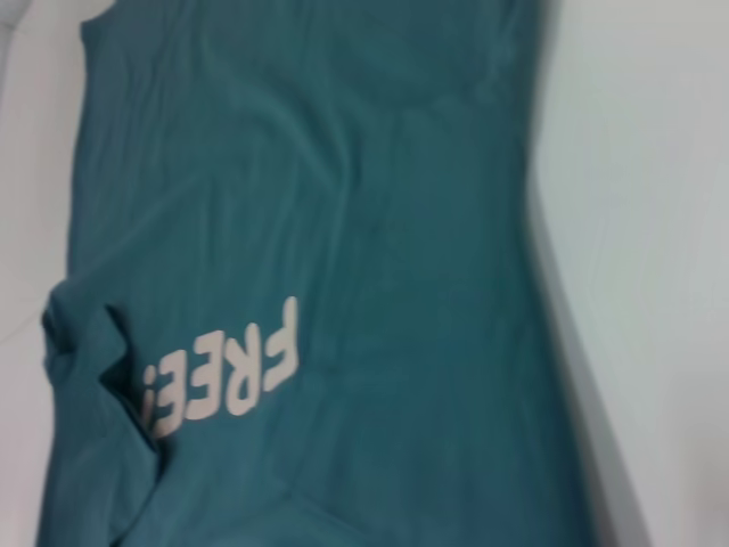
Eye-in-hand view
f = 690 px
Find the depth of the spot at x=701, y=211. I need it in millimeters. 221 mm
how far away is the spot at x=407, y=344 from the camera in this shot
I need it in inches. 11.7 in
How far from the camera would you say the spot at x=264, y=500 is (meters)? 0.342 m
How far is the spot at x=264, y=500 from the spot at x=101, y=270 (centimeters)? 30.9 cm
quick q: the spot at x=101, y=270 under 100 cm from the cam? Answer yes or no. yes
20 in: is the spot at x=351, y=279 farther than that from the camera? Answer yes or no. no
